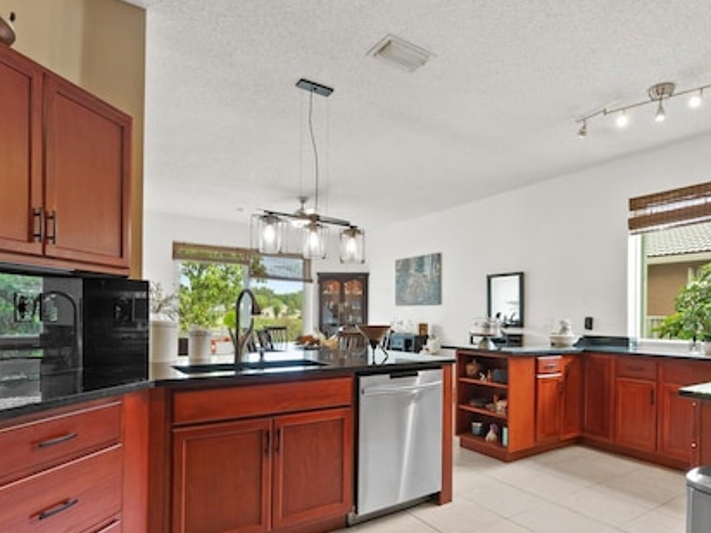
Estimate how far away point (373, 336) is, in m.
2.799
